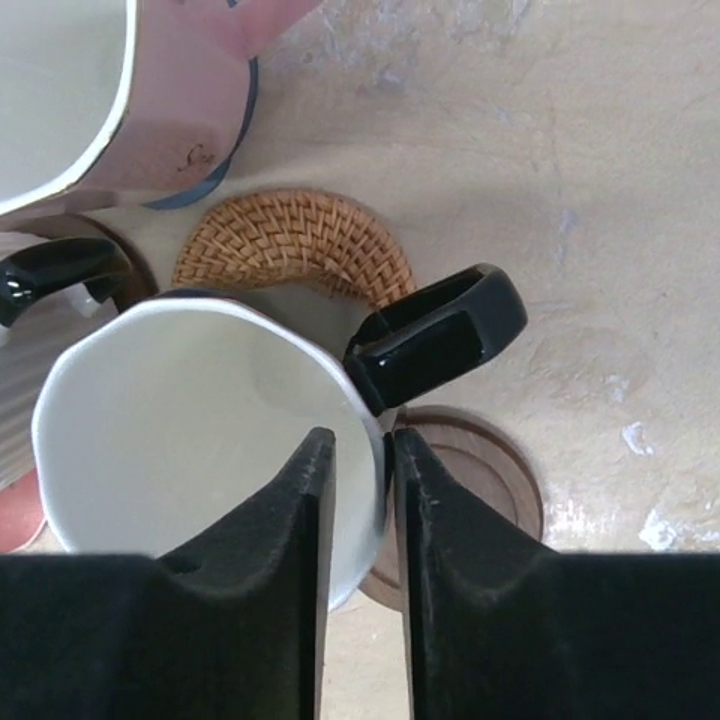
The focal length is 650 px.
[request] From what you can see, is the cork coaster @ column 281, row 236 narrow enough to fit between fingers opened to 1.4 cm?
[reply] No
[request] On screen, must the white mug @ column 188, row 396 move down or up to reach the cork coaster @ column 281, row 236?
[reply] Up
